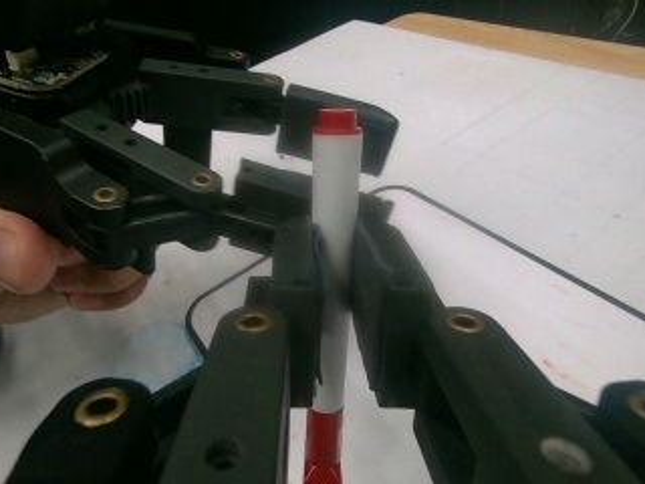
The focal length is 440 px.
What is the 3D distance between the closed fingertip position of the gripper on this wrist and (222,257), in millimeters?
167

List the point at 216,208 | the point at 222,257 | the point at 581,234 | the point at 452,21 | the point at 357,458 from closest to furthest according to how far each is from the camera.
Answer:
the point at 216,208
the point at 357,458
the point at 581,234
the point at 222,257
the point at 452,21

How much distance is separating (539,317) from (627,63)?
32.1cm

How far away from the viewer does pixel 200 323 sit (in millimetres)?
227

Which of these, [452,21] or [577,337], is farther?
[452,21]

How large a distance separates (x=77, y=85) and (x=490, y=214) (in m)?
0.218

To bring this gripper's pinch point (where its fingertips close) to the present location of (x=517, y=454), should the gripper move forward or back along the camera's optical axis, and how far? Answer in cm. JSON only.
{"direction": "back", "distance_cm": 7.2}

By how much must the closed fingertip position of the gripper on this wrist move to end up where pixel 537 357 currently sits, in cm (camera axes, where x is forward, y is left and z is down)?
(7.3, -8.6, 4.1)

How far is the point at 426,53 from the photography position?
440 mm

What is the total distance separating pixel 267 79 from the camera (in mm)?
154

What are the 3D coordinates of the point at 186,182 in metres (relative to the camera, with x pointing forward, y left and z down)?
(0.099, 0.031, -0.014)

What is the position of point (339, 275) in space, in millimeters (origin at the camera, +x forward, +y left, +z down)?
(88, -3, 7)

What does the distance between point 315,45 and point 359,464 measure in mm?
464

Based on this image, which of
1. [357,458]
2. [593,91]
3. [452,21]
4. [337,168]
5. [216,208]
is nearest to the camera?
[337,168]

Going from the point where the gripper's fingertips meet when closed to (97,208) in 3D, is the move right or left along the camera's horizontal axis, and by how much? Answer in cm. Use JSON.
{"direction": "left", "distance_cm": 5.4}

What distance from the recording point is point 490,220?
25.4 cm

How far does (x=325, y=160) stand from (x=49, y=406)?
20.7 centimetres

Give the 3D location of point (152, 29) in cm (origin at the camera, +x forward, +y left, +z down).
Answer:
(15.9, 6.3, -7.9)

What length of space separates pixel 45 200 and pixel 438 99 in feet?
1.070

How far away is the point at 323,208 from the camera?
0.288 feet

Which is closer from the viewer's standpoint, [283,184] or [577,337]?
[283,184]

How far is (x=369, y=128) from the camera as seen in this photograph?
0.153m

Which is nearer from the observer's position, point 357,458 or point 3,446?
point 357,458

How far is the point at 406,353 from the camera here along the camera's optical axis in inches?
2.68

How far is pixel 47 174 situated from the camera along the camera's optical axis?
0.101 metres

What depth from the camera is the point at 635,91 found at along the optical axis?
1.076ft

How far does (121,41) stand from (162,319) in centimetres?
14.7
